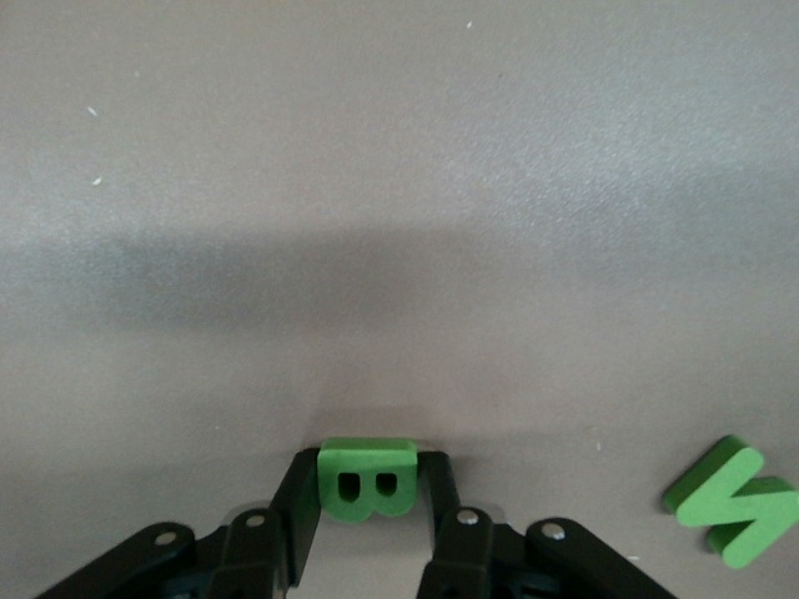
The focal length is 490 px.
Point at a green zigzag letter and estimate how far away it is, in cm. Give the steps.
Position in the image: (734, 503)
Opposite edges: (694, 463), (774, 542)
Size in pixels = sqrt((774 - 694)^2 + (542 - 463)^2) = 112 px
True size ≈ 3.3 cm
Depth = focal length * true size / size in pixels = 490 * 3.3 / 112 = 14.4 cm
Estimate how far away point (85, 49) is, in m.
0.142
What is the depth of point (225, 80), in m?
0.142
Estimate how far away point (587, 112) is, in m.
0.140
